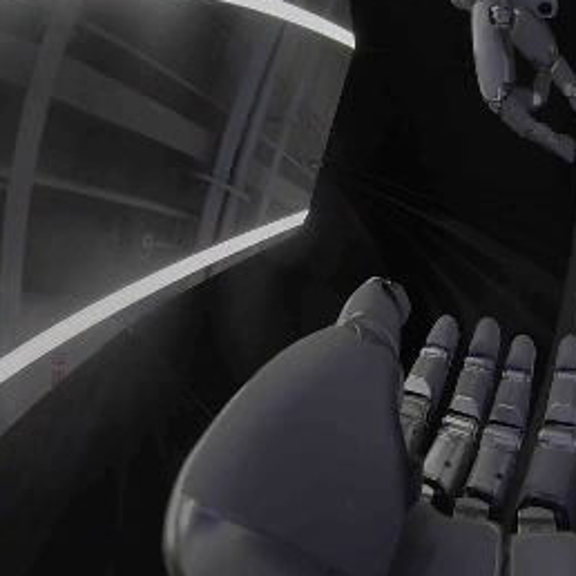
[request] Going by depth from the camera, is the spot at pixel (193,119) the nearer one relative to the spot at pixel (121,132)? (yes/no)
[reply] no
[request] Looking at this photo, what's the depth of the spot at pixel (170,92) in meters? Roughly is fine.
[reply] approximately 1.9 m
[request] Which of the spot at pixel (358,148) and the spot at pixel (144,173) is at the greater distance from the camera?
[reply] the spot at pixel (144,173)
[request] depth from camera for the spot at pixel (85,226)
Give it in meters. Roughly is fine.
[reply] approximately 1.8 m
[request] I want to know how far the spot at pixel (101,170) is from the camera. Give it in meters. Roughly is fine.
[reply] approximately 1.7 m
